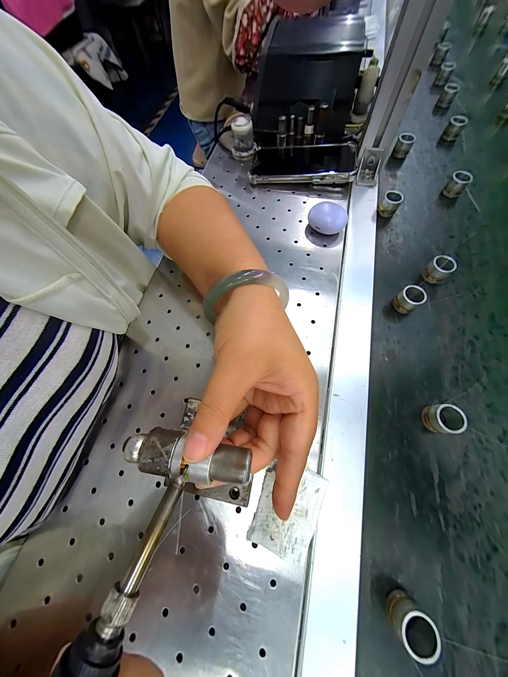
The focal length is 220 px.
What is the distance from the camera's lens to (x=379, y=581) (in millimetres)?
176

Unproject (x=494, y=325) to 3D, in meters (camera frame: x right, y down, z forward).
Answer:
(0.279, -0.015, 0.254)

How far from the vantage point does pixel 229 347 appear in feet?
0.43

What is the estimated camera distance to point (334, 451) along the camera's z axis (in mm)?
207

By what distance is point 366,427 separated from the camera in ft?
0.71

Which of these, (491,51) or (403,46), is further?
(491,51)

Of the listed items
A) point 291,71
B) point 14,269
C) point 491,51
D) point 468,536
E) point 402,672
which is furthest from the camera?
point 491,51

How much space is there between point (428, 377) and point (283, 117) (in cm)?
45.0

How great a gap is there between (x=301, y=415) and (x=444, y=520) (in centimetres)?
18.1

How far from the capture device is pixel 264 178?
356 millimetres

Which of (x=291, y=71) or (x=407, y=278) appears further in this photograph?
(x=291, y=71)

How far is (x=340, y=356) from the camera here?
244 mm

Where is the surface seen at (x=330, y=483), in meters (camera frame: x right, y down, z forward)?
(0.069, 0.131, 0.196)

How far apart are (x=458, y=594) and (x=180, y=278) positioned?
42.4 cm

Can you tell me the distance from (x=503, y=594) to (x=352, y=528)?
0.12 meters

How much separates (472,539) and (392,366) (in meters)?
0.15

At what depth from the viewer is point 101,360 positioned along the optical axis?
0.26 metres

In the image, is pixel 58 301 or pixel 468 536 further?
pixel 468 536

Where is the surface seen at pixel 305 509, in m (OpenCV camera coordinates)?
(0.044, 0.146, 0.186)

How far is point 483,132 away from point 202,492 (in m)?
0.73

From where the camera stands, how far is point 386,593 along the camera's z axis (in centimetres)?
17.3

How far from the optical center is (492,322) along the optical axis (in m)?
0.26

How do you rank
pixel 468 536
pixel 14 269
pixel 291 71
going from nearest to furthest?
pixel 14 269 → pixel 468 536 → pixel 291 71
